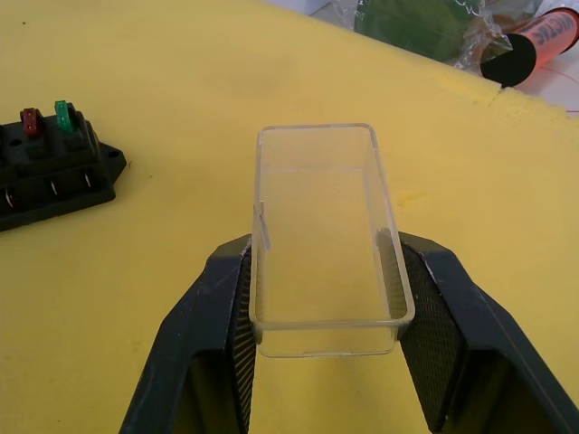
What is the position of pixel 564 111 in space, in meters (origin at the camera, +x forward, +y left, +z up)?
(0.258, -0.199, 0.075)

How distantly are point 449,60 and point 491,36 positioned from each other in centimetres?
3.9

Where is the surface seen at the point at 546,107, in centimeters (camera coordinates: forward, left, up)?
(26.1, -18.9, 8.0)

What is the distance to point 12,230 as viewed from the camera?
0.515ft

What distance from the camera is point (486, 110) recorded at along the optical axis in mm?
251

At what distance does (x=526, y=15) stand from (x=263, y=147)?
43.7 cm

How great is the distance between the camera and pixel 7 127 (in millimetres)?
162

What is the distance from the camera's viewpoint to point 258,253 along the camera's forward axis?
3.33 inches

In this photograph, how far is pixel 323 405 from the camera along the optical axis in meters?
0.096

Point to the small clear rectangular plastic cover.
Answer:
[326, 235]

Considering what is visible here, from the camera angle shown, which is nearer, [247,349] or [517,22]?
[247,349]

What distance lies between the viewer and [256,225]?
0.091 metres

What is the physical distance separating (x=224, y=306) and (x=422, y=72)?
0.279m

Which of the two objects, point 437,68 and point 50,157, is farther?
point 437,68

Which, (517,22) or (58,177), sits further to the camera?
(517,22)

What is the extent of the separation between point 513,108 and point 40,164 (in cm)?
29.4

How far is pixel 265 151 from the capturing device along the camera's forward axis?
114mm

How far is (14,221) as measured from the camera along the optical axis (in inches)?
6.07
